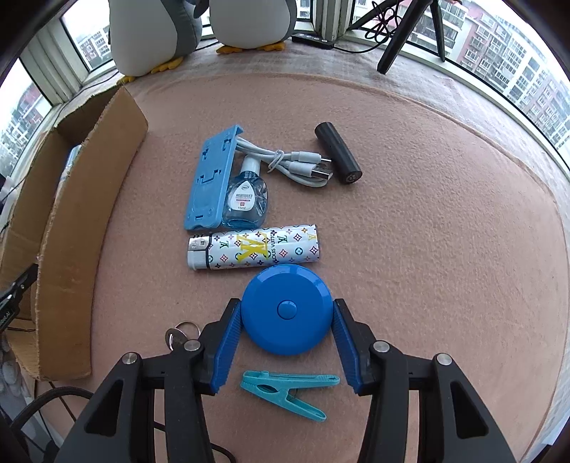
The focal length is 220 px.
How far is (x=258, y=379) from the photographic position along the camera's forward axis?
4.13 inches

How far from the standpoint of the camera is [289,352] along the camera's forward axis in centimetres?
10.8

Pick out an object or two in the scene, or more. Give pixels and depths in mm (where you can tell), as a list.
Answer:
- round blue tape measure [285,285]: 113 mm
- patterned white lighter [255,245]: 127 mm
- white USB cable [292,164]
- blue plastic stand [211,177]: 135 mm
- tripod [409,32]
- small eye-drop bottle [246,203]: 128 mm

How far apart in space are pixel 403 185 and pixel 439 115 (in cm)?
14.6

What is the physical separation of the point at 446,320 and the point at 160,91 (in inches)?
15.38

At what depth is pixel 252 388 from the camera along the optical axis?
4.08 inches

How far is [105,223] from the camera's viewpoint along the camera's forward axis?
0.457 feet

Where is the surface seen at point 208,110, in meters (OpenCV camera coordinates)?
(-0.077, -0.137, 0.179)

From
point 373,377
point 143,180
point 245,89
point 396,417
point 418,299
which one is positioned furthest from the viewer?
point 245,89

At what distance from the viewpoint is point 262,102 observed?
179 millimetres

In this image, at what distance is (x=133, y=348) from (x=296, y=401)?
11.9 cm

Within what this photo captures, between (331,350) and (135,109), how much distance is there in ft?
0.851

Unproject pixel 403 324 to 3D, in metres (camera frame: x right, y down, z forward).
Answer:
(0.076, 0.050, 0.122)

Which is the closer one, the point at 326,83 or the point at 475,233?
the point at 475,233

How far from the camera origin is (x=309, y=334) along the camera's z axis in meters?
0.107

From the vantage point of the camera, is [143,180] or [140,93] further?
[140,93]

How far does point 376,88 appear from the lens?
18.6 centimetres

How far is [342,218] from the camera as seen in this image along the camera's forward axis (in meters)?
0.143
